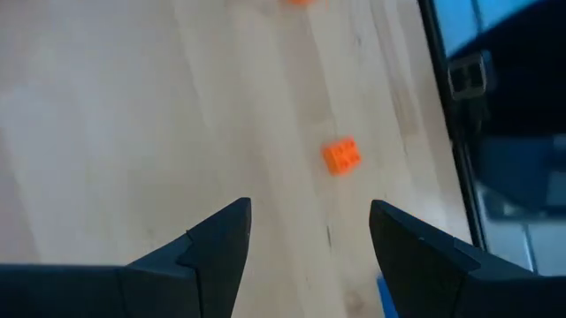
The small orange block at (340, 154): how wide?
0.036m
